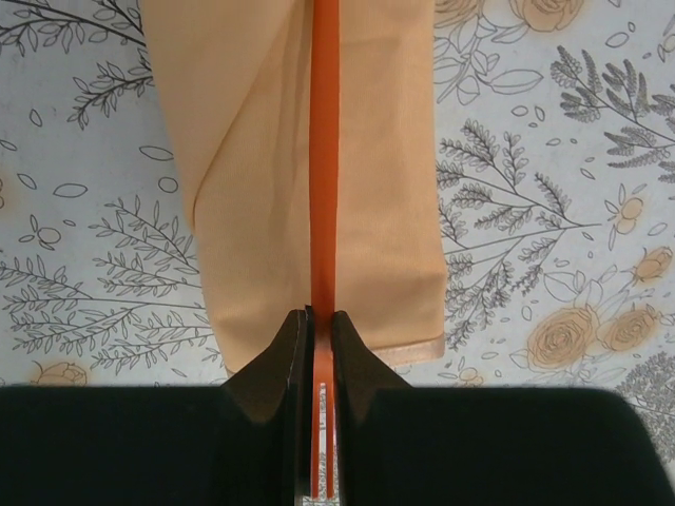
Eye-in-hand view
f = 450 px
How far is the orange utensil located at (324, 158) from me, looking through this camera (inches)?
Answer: 5 in from the camera.
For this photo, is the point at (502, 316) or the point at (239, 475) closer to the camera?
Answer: The point at (239, 475) is closer.
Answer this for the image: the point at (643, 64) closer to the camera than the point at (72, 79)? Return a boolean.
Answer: False
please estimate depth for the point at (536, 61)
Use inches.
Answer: That's 6 in.
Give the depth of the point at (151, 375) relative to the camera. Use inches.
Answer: Around 7 in.
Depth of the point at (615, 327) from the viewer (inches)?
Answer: I'd say 9 in.
